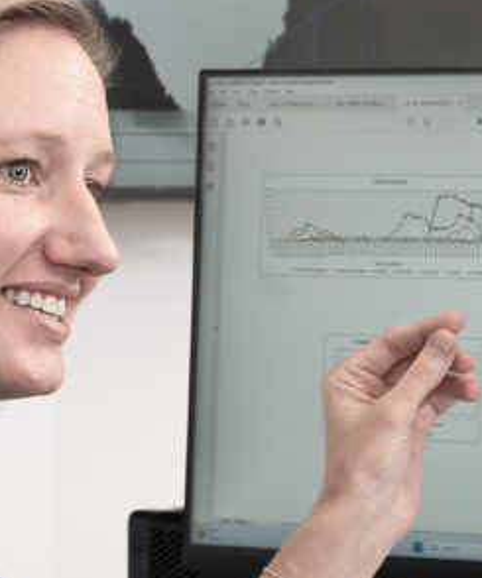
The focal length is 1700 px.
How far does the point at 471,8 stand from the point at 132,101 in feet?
1.45

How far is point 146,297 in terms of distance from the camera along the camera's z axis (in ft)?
6.08

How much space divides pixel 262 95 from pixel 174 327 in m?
0.49

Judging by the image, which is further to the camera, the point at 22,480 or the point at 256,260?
the point at 22,480

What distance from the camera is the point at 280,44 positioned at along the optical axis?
1852 mm

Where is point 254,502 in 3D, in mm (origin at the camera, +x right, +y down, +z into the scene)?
(12, 179, 1429)

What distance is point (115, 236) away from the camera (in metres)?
1.81

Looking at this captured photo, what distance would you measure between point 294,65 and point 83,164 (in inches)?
29.2

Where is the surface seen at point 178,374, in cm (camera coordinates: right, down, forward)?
(-7, 9, 190)

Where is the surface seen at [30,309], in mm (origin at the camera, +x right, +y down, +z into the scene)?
(-140, 14, 1150)

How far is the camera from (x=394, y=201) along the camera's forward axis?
4.61 ft

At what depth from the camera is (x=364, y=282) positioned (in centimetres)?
141

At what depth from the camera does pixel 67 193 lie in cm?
117

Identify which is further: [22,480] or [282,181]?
[22,480]

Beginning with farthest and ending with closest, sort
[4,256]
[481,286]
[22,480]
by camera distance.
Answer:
1. [22,480]
2. [481,286]
3. [4,256]

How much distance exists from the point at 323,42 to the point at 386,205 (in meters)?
0.51

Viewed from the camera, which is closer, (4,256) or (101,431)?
(4,256)

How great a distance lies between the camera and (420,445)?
1.30 metres

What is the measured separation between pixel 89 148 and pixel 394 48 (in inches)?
32.0

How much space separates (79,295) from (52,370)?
0.06 metres

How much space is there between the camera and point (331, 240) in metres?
1.42

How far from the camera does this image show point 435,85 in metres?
1.40

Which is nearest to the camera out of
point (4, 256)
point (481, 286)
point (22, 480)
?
point (4, 256)
